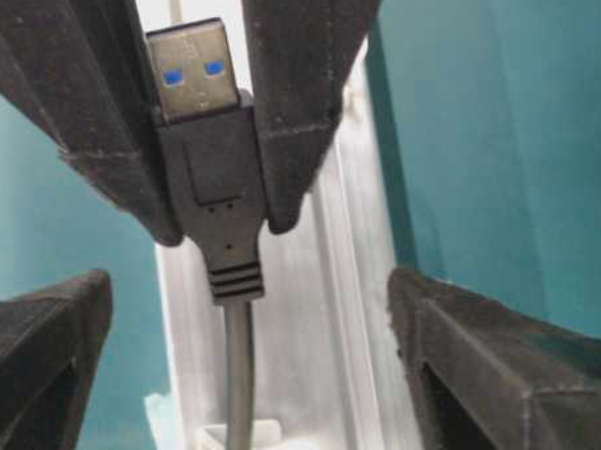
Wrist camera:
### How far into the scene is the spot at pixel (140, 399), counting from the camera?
23.3 cm.

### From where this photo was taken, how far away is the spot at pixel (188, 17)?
Roughly 23.1 cm.

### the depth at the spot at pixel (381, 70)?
The camera is 25.2 cm from the spot at pixel (381, 70).

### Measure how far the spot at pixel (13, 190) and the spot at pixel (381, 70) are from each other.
It's about 11.2 cm.

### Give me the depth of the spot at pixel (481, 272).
The depth is 24.4 cm.

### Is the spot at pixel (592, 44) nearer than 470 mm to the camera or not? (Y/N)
Y

